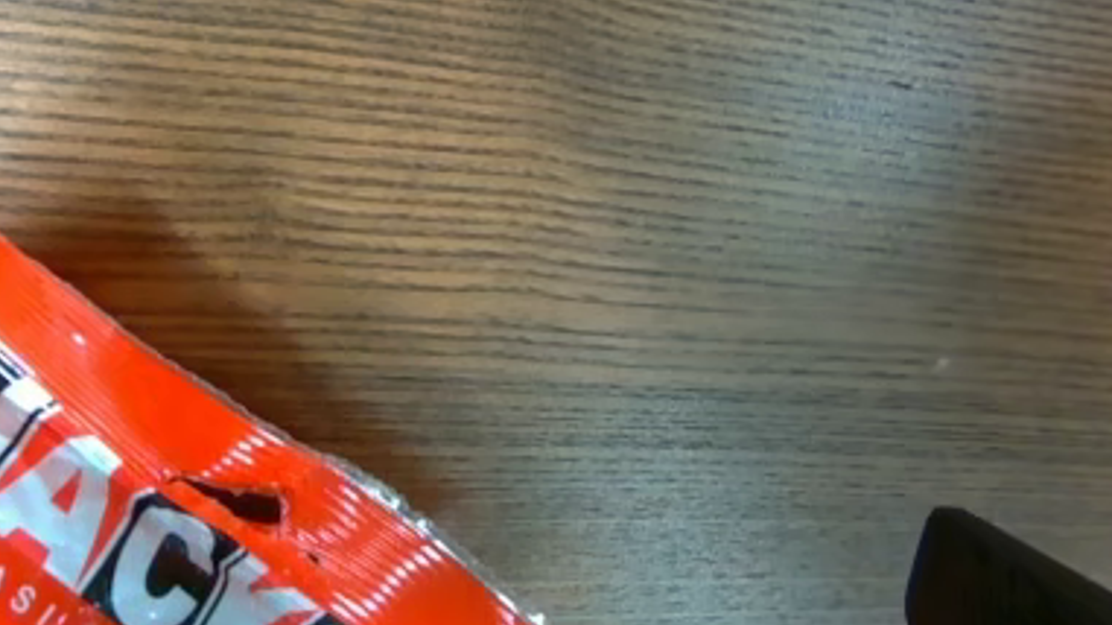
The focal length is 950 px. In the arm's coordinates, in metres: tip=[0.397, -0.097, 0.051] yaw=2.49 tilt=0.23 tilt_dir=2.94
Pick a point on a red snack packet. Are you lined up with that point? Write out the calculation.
Red snack packet: at (226, 606)
Going straight down, the gripper lands at: (349, 302)
Offset right in the image ≈ -0.022 m
Offset up in the image ≈ -0.037 m
Image right, in the arm's axes = (cos(yaw), sin(yaw)) = (cos(2.49), sin(2.49)) = (-0.795, 0.606)
Image up, in the arm's axes = (-sin(yaw), cos(yaw)) = (-0.606, -0.795)
Move = offset right × image right + offset up × image up = -0.022 × (-0.795, 0.606) + (-0.037) × (-0.606, -0.795) = (0.040, 0.016) m
Target = tip + move = (0.397, -0.097) + (0.040, 0.016) = (0.437, -0.081) m
Length of the move = √(0.040² + 0.016²) = 0.043 m
Lined up (within 0.02 m)? 0.043 ≥ 0.02, so no
